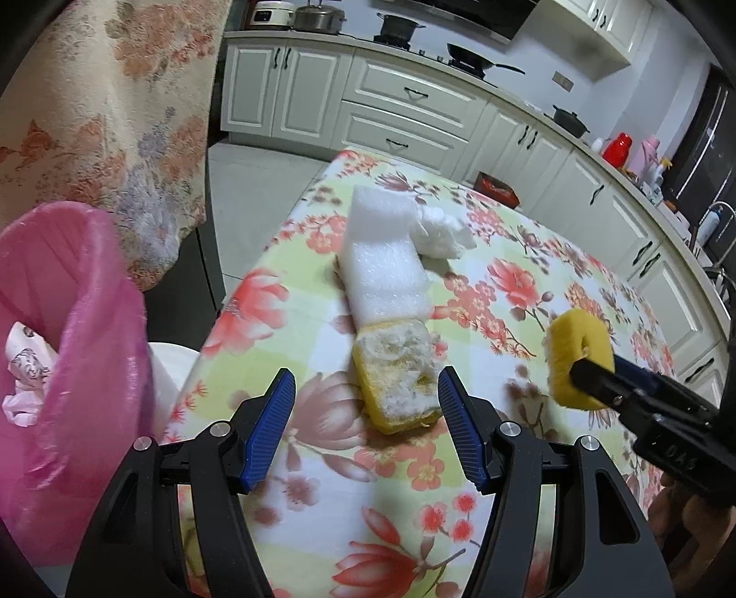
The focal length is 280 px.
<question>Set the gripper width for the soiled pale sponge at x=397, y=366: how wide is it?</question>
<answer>Close to 48 millimeters.</answer>
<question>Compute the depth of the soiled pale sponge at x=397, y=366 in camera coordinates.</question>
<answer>The depth is 159 millimeters.</answer>
